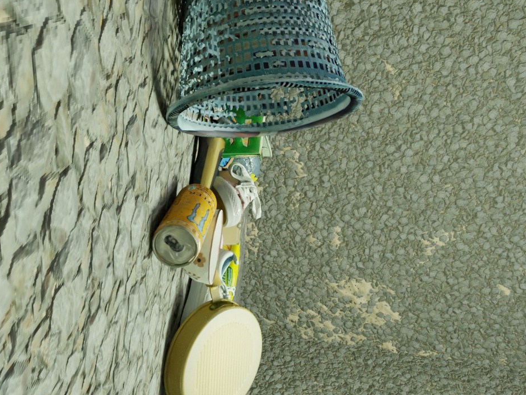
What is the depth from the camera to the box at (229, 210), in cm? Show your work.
Edges: (221, 175), (233, 244)
Actual span parallel to the image plane ≈ 15.4 cm
Span in the image = √((233 - 221)² + (244 - 175)²) = 70 px
Focal length ≈ 520 px
Depth = focal length · actual span / span in the image = 520 · 15.4 / 70 = 114.4 cm
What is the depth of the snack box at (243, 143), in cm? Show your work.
Edges: (241, 108), (241, 156)
Actual span parallel to the image plane ≈ 8.6 cm
Span in the image = 156 - 108 = 48 px
Depth = focal length · actual span / span in the image = 520 · 8.6 / 48 = 93.2 cm
